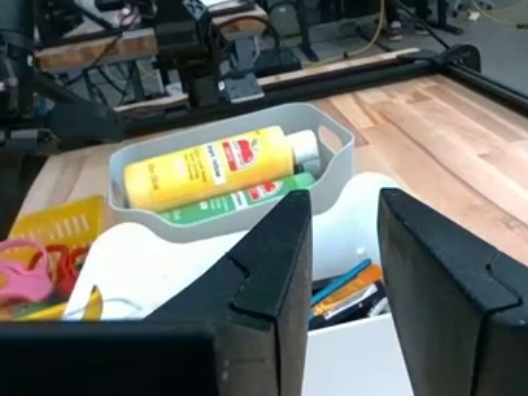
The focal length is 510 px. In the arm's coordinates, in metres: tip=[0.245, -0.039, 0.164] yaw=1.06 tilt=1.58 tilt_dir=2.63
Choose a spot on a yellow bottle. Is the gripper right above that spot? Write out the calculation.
Yellow bottle: at (223, 166)
Where the gripper would land: below the picture
Offset right in the picture ≈ -0.094 m
Offset up in the picture ≈ 0.279 m
Picture right, in the arm's axes = (cos(yaw), sin(yaw)) = (cos(1.06), sin(1.06)) = (0.489, 0.872)
Picture up, in the arm's axes = (-sin(yaw), cos(yaw)) = (-0.872, 0.489)
Move = offset right × picture right + offset up × picture up = -0.094 × (0.489, 0.872) + 0.279 × (-0.872, 0.489) = (-0.289, 0.054) m
Goal = tip + move = (0.245, -0.039) + (-0.289, 0.054) = (-0.044, 0.015) m
Length of the move = √((-0.289)² + 0.054²) = 0.294 m
Lined up (within 0.02 m)? 0.294 ≥ 0.02, so no
